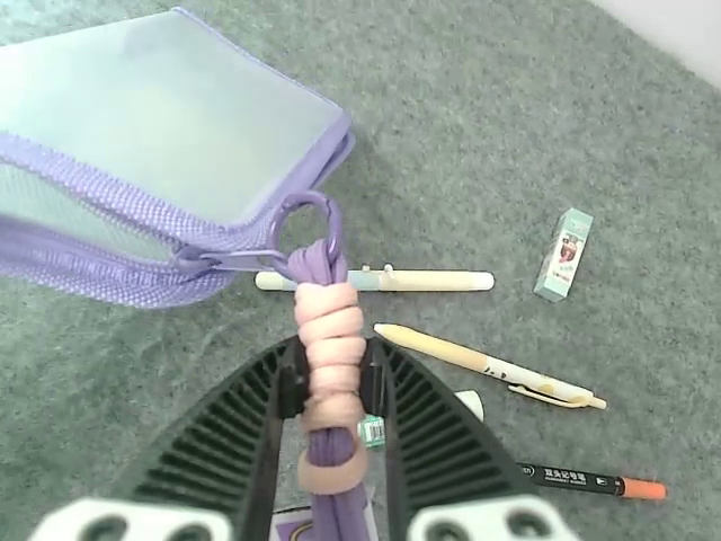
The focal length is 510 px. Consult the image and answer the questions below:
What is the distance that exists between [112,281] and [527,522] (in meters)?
0.14

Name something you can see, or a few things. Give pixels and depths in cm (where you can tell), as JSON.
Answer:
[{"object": "pink-and-purple pull cord", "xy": [329, 326]}, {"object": "cream pen", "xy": [376, 281], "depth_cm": 30.4}, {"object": "orange-tipped marker", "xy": [593, 481], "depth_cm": 28.5}, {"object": "purple ring", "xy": [305, 221]}, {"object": "small mint eraser", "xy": [563, 255], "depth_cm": 32.2}, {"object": "clip", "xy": [550, 399], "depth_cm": 30.0}]

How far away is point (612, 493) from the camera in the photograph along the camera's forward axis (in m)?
0.28

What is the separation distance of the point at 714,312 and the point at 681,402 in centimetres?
6.6

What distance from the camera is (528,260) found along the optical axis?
328 mm

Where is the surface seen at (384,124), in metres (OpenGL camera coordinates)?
(0.020, 0.095, -0.345)

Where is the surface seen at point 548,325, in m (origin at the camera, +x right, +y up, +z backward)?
(0.119, -0.037, -0.317)

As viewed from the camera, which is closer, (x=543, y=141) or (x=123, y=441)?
(x=123, y=441)

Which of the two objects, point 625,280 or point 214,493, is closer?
point 214,493

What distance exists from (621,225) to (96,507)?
349 mm

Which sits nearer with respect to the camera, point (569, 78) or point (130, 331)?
point (130, 331)

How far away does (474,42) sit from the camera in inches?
14.63

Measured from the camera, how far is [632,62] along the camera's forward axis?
382 mm

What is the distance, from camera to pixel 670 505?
29.3 cm

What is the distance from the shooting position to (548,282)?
0.32 metres

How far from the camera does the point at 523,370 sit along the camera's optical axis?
30.1 centimetres

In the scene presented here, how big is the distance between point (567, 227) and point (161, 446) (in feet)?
0.98

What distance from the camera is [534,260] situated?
0.33 meters
